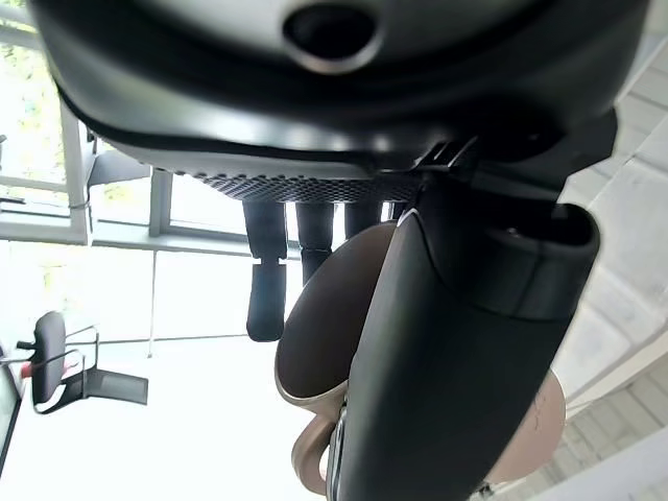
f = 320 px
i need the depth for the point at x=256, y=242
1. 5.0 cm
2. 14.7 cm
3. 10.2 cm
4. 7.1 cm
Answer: 2.
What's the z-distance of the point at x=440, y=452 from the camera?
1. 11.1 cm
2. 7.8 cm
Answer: 2.
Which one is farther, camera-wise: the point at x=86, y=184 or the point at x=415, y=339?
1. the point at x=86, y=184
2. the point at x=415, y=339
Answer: 1.
